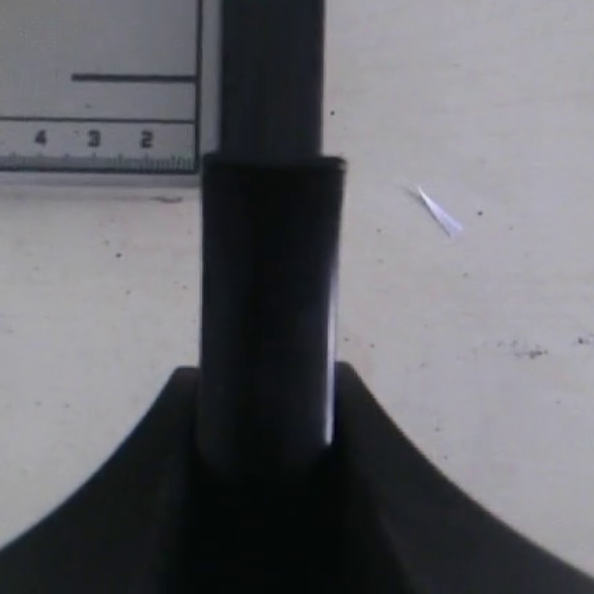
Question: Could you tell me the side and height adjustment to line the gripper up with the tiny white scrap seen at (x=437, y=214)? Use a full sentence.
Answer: Pointing the fingers straight at the tiny white scrap seen at (x=437, y=214) calls for a shift of 4.3 centimeters to the right and 1.8 centimeters up.

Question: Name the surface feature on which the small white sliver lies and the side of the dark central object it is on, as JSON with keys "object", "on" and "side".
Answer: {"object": "small white sliver", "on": "pale surface", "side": "right"}

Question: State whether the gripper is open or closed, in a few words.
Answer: Closed around the dark object, it seems.

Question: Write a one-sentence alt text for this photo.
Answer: A dark cylindrical object stands out in front of a pale, speckled surface, with part of a numbered ruler scale at the upper left.

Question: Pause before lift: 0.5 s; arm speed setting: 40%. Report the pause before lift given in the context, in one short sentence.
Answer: The pause before lift is 0.5 s.

